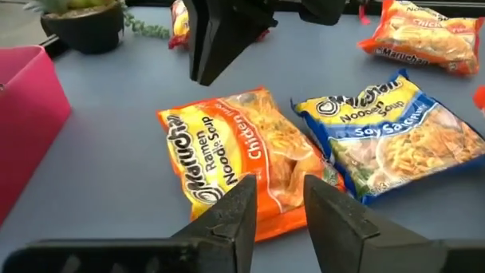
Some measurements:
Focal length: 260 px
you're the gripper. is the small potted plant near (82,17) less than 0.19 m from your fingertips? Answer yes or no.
no

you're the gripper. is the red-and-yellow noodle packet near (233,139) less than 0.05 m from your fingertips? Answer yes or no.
no

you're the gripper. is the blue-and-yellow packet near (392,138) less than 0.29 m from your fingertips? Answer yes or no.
yes

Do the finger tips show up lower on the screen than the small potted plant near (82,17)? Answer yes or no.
yes

